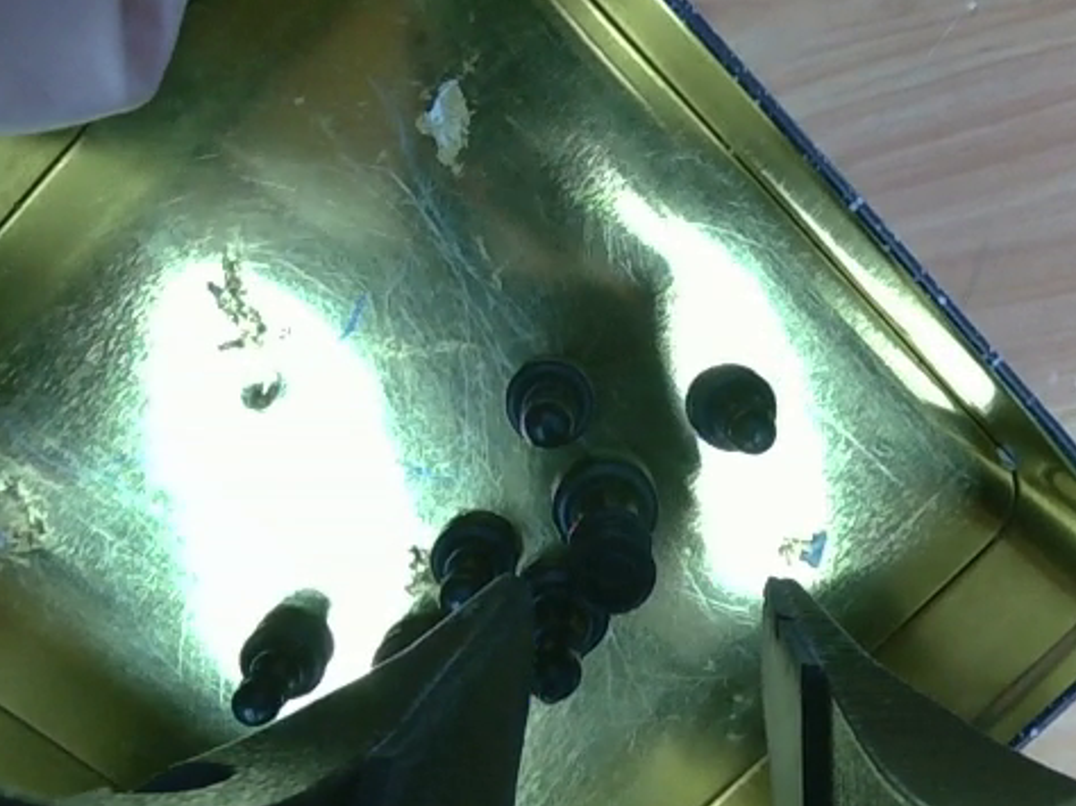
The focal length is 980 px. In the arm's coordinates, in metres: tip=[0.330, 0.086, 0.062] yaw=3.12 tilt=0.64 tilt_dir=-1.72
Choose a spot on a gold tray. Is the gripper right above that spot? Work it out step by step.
Gold tray: at (1070, 539)
Where the gripper would land: (638, 554)
Offset right in the picture ≈ 0.073 m
Offset up in the picture ≈ 0.005 m
Picture right, in the arm's axes = (cos(yaw), sin(yaw)) = (cos(3.12), sin(3.12)) = (-1.000, 0.022)
Picture up, in the arm's axes = (-sin(yaw), cos(yaw)) = (-0.022, -1.000)
Move = offset right × picture right + offset up × picture up = 0.073 × (-1.000, 0.022) + 0.005 × (-0.022, -1.000) = (-0.073, -0.003) m
New position = tip + move = (0.330, 0.086) + (-0.073, -0.003) = (0.257, 0.083) m
Distance to move = √((-0.073)² + (-0.003)²) = 0.073 m
Lined up (within 0.02 m)? 0.073 ≥ 0.02, so no
